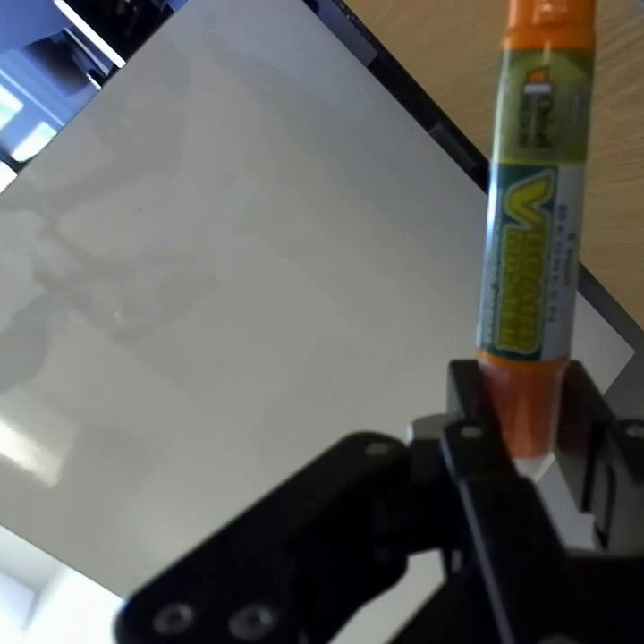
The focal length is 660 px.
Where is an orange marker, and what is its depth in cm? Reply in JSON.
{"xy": [547, 43], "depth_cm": 13.3}
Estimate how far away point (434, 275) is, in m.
0.85
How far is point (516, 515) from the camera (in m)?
0.10
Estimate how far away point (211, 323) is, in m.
0.77
